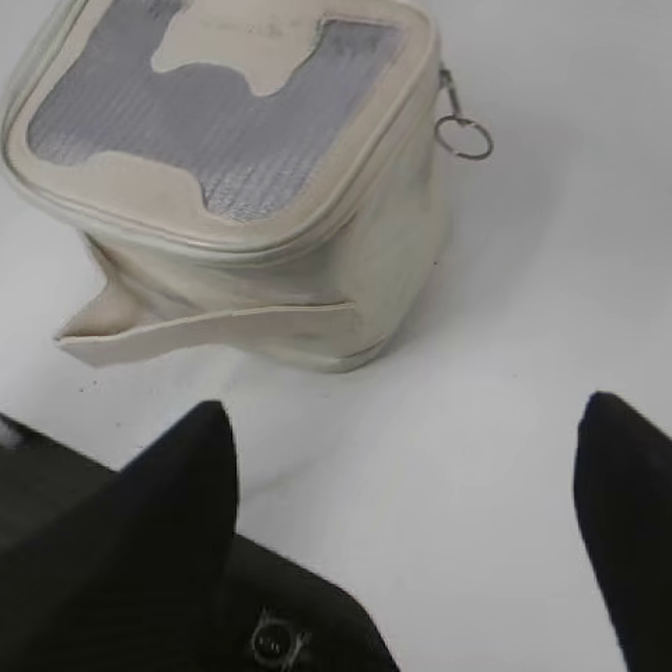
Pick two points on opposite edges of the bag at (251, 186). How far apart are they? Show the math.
Actual size ≈ 18.5 cm
Edge pixels: (16, 186), (443, 186)
Apparent size = 443 - 16 = 427 px
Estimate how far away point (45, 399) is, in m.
0.378
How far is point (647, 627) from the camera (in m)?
0.093
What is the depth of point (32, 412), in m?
0.375
